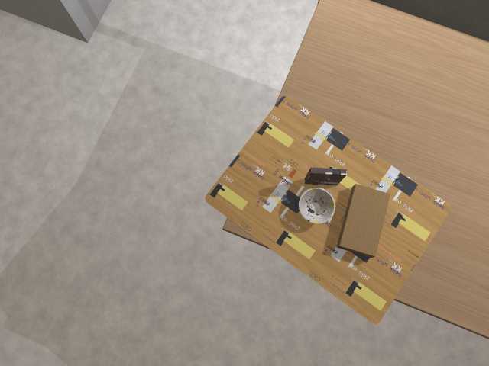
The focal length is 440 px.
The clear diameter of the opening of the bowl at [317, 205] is 8.4 cm.
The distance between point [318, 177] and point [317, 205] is 9.4 cm.
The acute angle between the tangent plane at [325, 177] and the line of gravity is 1°.
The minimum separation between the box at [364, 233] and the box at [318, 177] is 3.9 cm.
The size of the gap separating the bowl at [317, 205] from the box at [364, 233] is 3.4 cm.
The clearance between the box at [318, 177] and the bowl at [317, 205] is 1.8 cm.
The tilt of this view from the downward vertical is 13°.
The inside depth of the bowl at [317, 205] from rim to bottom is 4.2 cm.
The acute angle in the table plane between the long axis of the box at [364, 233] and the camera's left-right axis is 73°.
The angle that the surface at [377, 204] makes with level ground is 0°.
